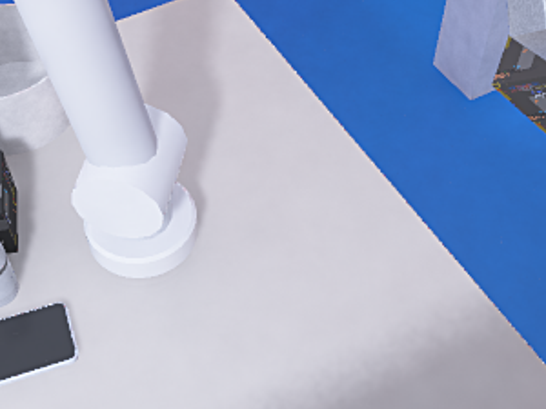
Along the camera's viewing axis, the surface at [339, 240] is 900 millimetres out.
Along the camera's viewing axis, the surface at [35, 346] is 807 millimetres out.
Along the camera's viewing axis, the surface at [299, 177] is 953 millimetres out.
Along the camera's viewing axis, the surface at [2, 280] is 816 millimetres out.
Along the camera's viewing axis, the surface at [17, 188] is 940 millimetres out.
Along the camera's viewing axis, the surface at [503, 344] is 827 millimetres out.
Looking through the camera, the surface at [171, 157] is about 803 millimetres away.
